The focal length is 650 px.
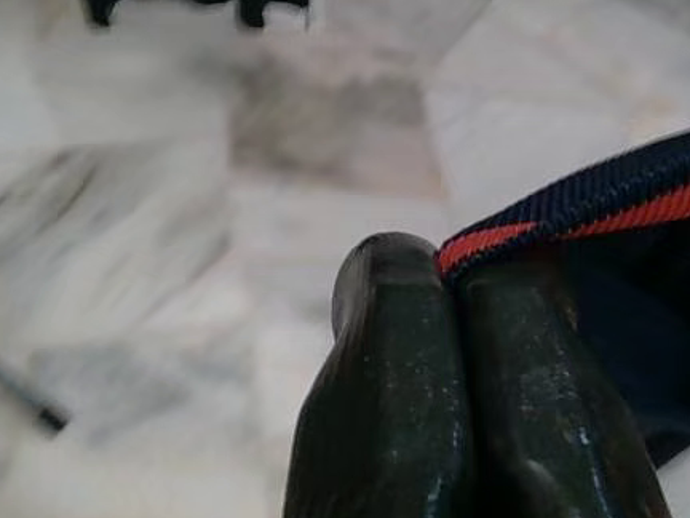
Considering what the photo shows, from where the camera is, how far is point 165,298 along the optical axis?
849 millimetres

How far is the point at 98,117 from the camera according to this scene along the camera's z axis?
98.4cm

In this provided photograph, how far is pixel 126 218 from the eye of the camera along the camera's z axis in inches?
35.50

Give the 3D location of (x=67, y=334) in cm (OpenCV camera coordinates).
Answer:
(-34.1, 9.3, 83.0)

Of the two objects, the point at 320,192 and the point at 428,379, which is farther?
the point at 320,192

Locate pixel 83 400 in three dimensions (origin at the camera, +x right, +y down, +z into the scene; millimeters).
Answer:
(-305, 165, 792)

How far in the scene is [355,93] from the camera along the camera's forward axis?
40.32 inches

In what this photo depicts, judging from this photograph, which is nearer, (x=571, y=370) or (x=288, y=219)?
(x=571, y=370)

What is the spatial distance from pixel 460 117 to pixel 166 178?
45.7 centimetres

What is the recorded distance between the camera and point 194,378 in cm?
80.3

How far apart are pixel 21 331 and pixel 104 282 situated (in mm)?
111

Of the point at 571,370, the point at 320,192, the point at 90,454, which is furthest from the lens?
the point at 320,192

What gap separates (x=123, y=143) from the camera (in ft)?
3.153

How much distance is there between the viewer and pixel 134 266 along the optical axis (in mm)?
870

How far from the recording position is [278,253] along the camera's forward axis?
0.879 metres

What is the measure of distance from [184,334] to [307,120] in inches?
14.79

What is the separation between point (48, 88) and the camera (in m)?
1.010

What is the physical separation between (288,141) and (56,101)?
359 millimetres

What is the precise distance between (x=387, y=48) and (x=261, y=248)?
44.0 centimetres

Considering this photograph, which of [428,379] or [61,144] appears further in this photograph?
[61,144]

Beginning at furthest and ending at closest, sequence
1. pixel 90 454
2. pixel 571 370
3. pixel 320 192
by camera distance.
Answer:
pixel 320 192 > pixel 90 454 > pixel 571 370

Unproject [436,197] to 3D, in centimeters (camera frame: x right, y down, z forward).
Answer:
(13.4, -8.9, 92.4)

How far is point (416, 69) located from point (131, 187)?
1.604ft
